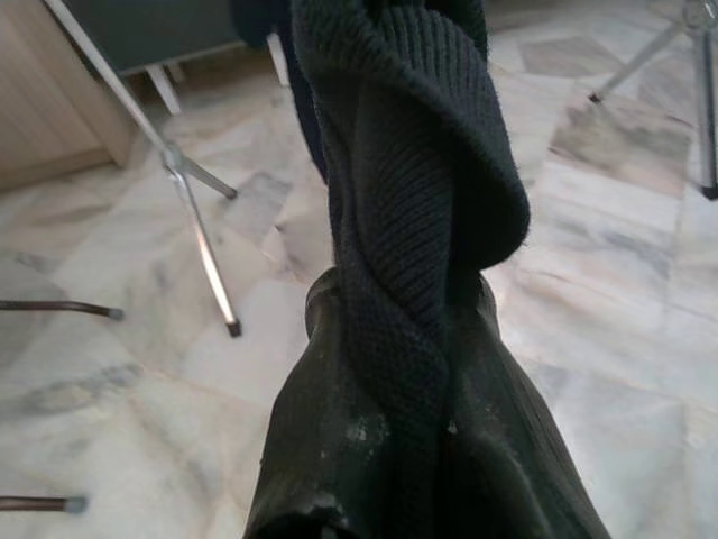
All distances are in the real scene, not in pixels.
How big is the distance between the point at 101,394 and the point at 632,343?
101.3 centimetres

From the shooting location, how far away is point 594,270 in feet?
2.881

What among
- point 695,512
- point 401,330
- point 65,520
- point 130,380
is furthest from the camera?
point 130,380

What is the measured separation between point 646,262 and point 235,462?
861mm

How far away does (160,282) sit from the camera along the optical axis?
3.458ft

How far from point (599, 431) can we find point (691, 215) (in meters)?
0.523

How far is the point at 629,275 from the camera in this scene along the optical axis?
86.1cm

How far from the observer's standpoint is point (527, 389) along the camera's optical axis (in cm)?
6.0

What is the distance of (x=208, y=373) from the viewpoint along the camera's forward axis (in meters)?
0.889

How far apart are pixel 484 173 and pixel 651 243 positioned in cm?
101.4

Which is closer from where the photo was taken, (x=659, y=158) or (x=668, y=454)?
(x=668, y=454)

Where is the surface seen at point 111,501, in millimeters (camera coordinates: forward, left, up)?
(777, 421, -393)

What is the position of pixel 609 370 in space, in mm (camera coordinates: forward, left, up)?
(765, -439, -164)

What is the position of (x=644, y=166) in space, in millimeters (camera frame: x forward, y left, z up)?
(1006, -659, 245)

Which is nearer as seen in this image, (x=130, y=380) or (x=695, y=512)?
(x=695, y=512)

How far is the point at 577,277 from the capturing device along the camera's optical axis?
0.875m

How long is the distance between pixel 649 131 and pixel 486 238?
4.142ft

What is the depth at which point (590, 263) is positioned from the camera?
0.887m

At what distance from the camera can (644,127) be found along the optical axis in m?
1.083

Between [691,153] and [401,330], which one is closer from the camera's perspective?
[401,330]

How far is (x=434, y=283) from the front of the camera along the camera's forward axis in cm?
6.0

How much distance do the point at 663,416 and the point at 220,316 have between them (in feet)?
2.730

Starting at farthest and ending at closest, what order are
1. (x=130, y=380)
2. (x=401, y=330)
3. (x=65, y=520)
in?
(x=130, y=380) > (x=65, y=520) > (x=401, y=330)
